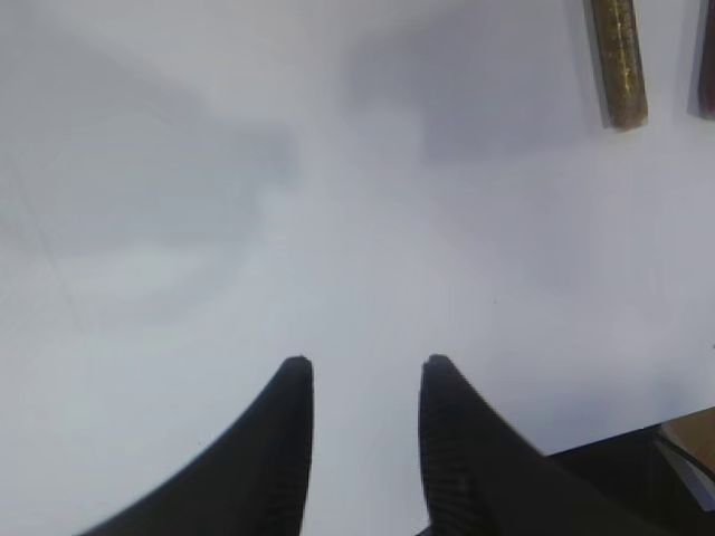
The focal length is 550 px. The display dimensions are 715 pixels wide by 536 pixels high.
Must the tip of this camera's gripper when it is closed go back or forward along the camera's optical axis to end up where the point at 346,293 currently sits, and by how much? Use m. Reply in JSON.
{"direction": "forward", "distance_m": 0.116}

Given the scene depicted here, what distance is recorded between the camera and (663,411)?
27.4 centimetres

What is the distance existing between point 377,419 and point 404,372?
1.00 inches

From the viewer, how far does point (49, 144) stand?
0.683 feet

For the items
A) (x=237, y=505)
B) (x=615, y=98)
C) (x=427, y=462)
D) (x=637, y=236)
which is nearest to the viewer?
(x=237, y=505)

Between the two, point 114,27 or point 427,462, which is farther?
point 114,27

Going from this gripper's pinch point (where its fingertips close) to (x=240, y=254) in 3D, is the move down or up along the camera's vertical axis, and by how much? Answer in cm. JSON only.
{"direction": "up", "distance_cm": 3.0}

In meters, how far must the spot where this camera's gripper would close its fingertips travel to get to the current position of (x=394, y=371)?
0.13

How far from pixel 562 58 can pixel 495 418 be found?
186 mm

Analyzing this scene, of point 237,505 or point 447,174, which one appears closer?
point 237,505

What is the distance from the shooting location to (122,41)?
205 millimetres

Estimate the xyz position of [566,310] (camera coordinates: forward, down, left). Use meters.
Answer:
(0.254, 0.028, -0.096)

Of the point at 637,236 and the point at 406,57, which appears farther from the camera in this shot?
the point at 637,236

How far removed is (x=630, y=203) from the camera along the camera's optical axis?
9.76 inches

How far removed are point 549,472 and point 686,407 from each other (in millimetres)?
247

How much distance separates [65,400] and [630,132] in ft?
0.87

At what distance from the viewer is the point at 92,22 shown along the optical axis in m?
0.20

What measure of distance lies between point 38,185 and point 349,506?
7.56 inches

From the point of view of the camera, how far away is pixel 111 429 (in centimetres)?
23.4

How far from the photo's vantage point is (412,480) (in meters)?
0.26

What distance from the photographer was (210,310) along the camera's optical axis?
0.754ft

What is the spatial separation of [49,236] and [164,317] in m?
0.05

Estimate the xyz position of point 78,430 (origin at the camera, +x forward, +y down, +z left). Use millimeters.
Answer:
(232, 76, 117)

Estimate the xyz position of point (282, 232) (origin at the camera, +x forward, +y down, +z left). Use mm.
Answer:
(228, -7, 31)

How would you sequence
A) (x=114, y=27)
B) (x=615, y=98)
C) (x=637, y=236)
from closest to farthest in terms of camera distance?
(x=114, y=27), (x=615, y=98), (x=637, y=236)

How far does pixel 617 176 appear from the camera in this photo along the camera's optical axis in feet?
0.80

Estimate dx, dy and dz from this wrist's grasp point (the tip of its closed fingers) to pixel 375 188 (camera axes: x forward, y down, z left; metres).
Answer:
(0.109, -0.057, -0.005)
